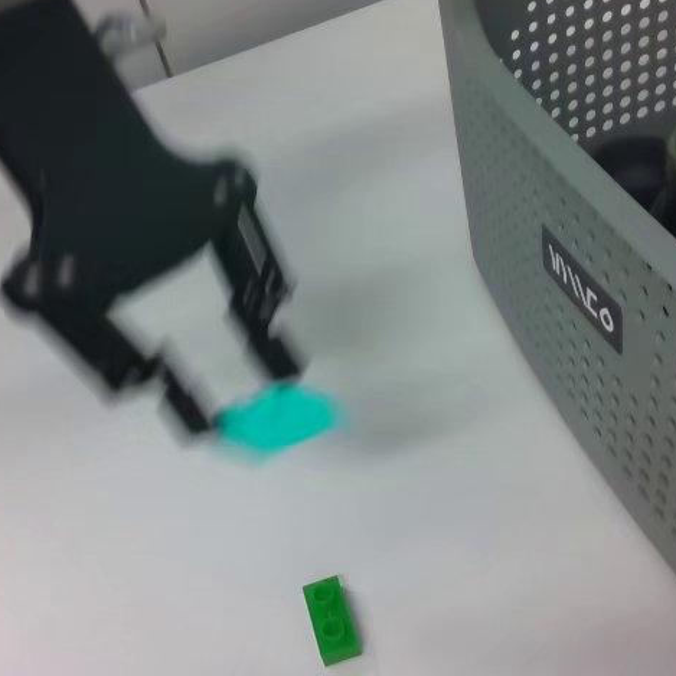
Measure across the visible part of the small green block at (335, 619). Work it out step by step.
Actual span: about 1.5 cm
Edges: (312, 627), (349, 615)
Span in pixels = sqrt((349 - 312)^2 + (627 - 615)^2) = 39 px
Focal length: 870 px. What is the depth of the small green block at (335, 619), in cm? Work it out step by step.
Distance from the camera = focal length * actual span / span in pixels = 870 * 1.5 / 39 = 33.5 cm
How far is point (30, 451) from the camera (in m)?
0.463
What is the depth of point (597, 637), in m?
0.326
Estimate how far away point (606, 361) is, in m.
0.311
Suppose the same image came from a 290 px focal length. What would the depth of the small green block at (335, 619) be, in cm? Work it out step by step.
Distance from the camera = focal length * actual span / span in pixels = 290 * 1.5 / 39 = 11.2 cm
